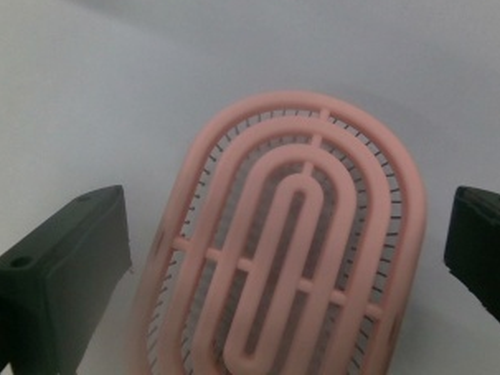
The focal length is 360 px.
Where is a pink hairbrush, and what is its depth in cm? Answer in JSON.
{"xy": [279, 271], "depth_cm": 10.8}
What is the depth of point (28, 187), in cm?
14.5
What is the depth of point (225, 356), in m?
0.102
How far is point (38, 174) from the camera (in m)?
0.145
